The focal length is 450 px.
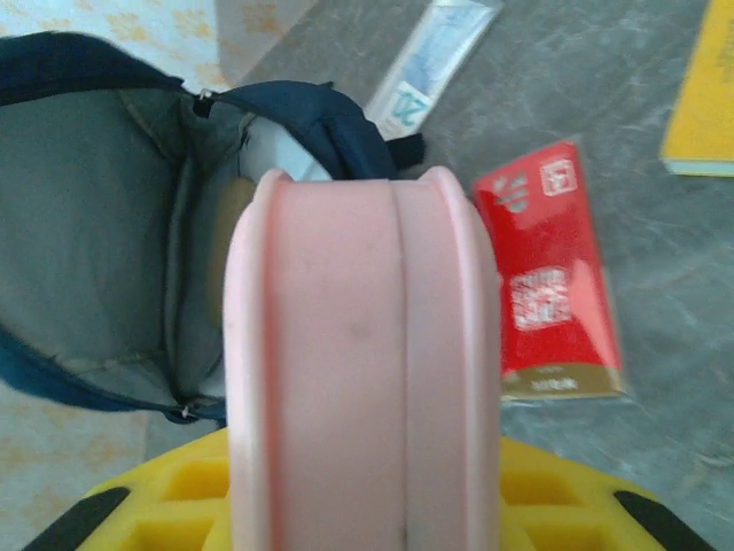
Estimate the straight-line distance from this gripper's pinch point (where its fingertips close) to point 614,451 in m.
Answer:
0.211

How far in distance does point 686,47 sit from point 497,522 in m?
0.311

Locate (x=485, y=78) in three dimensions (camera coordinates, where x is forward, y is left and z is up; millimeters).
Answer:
(360, -92, 156)

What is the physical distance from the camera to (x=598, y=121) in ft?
0.944

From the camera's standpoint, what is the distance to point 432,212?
61 millimetres

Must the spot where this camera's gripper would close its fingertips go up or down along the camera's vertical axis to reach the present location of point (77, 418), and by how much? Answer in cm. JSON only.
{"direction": "down", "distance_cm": 20.1}

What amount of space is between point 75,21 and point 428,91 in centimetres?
53.9

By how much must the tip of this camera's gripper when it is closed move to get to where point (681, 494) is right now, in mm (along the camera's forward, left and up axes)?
(127, -153, -75)

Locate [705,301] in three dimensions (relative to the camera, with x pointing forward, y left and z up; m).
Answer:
(0.229, -0.172, -0.015)

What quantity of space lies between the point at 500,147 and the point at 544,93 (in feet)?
0.153

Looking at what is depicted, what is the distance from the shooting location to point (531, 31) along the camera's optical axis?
0.338 meters

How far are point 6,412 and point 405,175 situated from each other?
0.693 m

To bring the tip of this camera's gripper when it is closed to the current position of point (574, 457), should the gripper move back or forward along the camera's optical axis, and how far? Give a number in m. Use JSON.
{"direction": "forward", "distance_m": 0.164}

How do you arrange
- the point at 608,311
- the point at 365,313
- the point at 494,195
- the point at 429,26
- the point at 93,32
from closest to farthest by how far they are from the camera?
the point at 365,313
the point at 608,311
the point at 494,195
the point at 429,26
the point at 93,32

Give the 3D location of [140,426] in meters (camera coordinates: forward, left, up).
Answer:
(0.777, 0.404, -0.270)

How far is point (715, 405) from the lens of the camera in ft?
0.714

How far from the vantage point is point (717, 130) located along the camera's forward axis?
0.222 metres

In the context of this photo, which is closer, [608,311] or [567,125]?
[608,311]

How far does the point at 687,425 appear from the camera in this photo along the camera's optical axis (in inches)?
8.81

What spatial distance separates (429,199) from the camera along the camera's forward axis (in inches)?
2.48

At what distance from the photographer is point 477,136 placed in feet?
1.161

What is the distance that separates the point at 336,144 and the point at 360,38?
0.279 metres

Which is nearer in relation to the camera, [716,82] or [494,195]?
[716,82]

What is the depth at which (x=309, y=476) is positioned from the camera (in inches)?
2.03

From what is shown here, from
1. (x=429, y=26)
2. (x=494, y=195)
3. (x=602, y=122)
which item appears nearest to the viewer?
(x=602, y=122)

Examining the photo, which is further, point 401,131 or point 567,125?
point 401,131

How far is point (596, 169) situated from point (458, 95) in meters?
0.145
